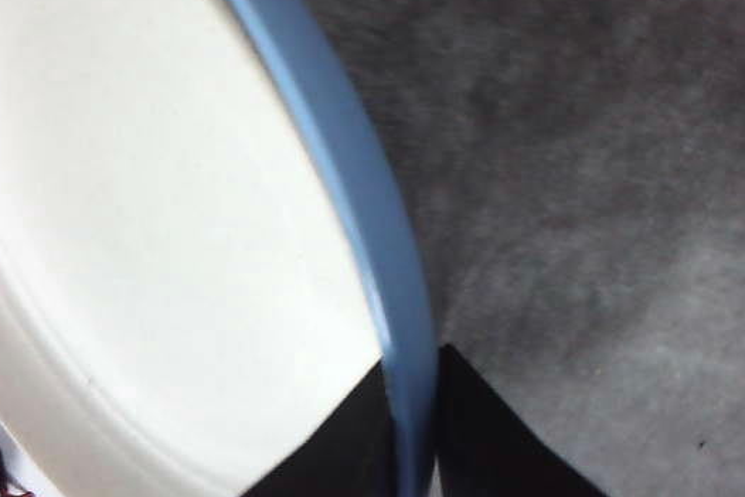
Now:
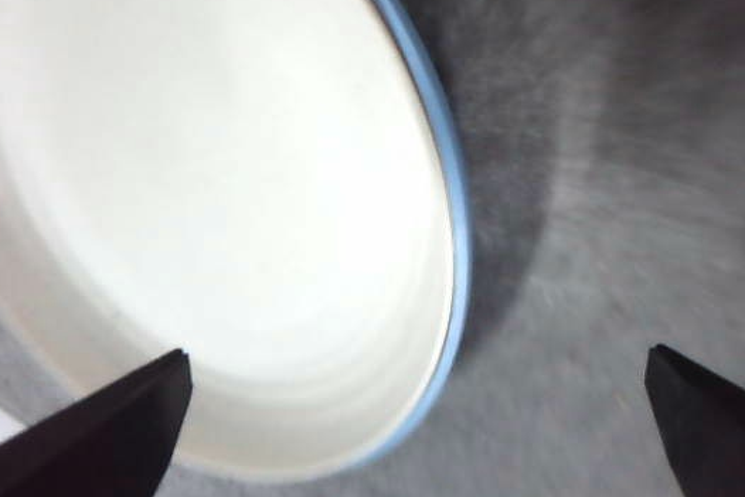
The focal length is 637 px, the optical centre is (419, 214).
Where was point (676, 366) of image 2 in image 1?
on the gripper
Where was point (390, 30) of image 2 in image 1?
moved
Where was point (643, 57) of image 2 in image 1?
out of view
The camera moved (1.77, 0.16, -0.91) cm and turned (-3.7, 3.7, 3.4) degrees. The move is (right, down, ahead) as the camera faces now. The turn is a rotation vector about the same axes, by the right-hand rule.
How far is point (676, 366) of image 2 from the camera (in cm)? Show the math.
In image 1: it moves with the camera, so can't triangulate
Depth by eye ≈ 11.1 cm
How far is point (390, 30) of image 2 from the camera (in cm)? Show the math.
In image 1: it moved, so can't triangulate
Depth by eye ≈ 13.8 cm
